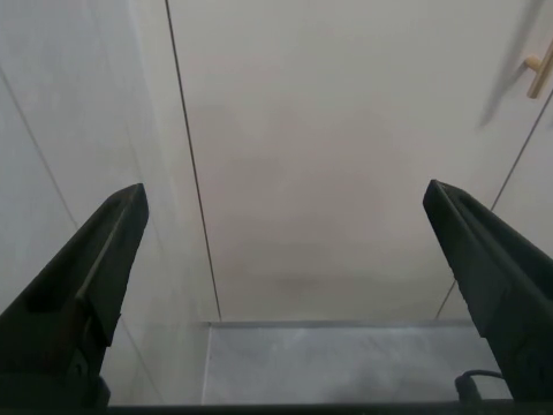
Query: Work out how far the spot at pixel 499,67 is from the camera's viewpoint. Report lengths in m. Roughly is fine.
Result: 0.45 meters
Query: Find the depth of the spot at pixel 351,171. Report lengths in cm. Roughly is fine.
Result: 53 centimeters
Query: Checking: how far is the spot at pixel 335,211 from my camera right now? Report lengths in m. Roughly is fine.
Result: 0.58 meters
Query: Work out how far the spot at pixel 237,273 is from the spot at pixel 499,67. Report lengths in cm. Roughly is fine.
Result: 48 centimeters
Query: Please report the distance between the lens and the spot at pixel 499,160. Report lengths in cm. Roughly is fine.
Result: 53 centimeters
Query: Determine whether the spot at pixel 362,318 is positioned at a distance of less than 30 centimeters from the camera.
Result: no
